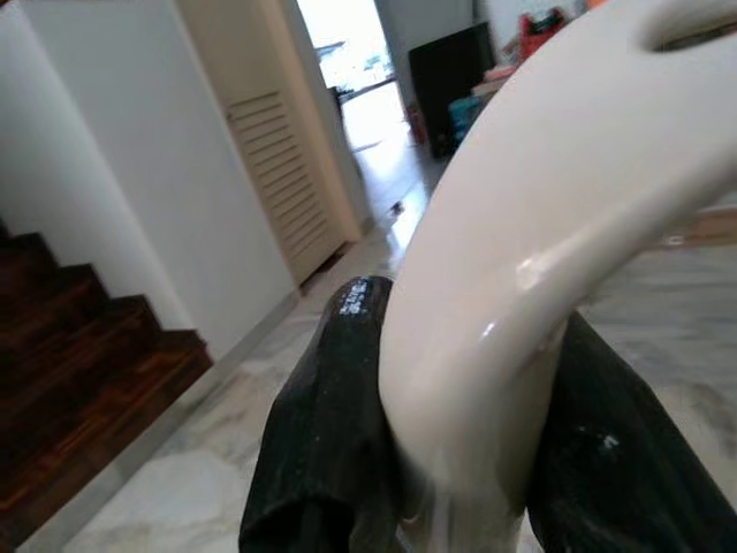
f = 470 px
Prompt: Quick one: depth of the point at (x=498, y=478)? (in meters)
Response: 0.061 meters

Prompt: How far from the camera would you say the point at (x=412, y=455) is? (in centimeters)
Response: 6.0 centimeters

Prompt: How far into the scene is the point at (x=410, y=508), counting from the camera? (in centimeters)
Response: 6.7 centimeters

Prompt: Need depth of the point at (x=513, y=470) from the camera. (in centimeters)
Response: 6.1 centimeters

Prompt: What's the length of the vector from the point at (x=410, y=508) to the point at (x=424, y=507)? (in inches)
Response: 0.1 inches

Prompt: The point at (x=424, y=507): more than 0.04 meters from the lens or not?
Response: Yes

